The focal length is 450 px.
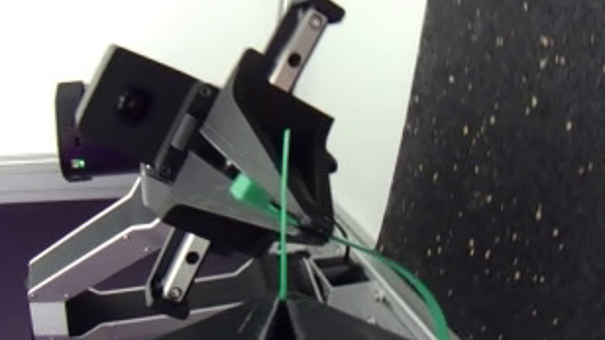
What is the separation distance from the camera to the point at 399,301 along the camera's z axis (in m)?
0.466

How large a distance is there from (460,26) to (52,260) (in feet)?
1.415

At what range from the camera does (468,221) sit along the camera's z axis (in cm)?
40.0

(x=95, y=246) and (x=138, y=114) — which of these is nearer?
(x=138, y=114)

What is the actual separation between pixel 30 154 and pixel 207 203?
2.330 feet

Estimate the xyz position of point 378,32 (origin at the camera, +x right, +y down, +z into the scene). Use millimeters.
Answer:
(97, -176, 549)

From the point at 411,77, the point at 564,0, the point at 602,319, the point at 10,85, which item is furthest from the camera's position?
the point at 10,85

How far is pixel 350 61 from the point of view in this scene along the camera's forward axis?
618 millimetres

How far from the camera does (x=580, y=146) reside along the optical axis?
0.928 feet

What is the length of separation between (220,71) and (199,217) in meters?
0.654

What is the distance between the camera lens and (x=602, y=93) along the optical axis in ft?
0.859

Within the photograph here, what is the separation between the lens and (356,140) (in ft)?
2.013

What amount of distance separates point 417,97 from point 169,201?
1.156 ft

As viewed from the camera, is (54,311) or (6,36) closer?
(54,311)

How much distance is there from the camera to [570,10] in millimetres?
278

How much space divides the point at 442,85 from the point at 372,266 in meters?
0.228

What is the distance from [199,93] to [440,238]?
1.061 ft

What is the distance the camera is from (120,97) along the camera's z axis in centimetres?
18.9

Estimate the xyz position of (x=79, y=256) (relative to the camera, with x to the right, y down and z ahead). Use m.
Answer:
(-0.182, 0.070, 0.327)

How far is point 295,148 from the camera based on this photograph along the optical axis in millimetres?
180

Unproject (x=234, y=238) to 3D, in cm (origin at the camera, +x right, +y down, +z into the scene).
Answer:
(-2.8, 2.9, 18.4)

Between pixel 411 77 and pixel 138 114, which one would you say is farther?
pixel 411 77

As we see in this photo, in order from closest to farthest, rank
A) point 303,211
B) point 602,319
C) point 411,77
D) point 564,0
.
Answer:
point 303,211 < point 602,319 < point 564,0 < point 411,77
